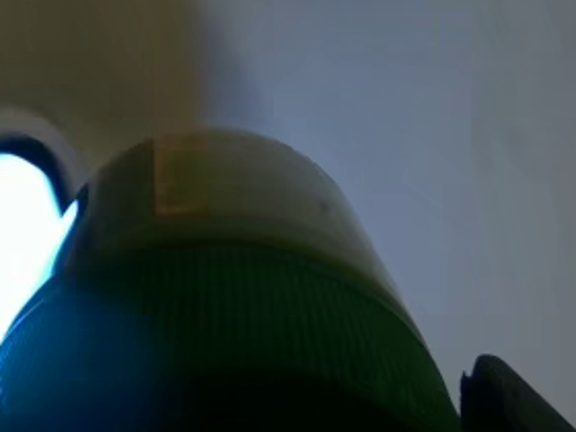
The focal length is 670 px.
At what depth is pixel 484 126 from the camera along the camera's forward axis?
17.3 centimetres

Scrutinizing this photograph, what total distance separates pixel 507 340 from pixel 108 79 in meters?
0.145

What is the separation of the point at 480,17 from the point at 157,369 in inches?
5.03

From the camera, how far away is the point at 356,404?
7.3 cm

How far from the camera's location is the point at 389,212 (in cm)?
19.2

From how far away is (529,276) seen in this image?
0.181m

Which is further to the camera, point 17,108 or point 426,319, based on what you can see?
point 17,108

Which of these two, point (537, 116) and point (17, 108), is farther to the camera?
point (17, 108)

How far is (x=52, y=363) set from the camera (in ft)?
0.244

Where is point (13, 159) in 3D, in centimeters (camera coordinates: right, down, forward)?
(-7.4, -1.5, 17.2)

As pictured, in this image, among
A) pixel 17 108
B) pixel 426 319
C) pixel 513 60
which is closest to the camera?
pixel 513 60

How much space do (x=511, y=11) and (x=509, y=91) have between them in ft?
0.062

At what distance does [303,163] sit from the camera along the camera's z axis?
0.196m

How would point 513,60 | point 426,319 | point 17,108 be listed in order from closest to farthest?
point 513,60 < point 426,319 < point 17,108

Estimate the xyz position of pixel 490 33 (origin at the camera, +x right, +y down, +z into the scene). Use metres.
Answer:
(0.048, -0.044, 0.164)

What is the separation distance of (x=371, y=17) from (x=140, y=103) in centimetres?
8.3

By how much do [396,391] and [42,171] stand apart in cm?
12.9

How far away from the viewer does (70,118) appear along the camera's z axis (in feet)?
0.757

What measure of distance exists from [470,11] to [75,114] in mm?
137

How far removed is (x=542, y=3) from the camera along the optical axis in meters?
0.157

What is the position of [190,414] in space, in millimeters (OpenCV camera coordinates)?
(-10, 20, 69)

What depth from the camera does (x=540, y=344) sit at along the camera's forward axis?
0.612ft
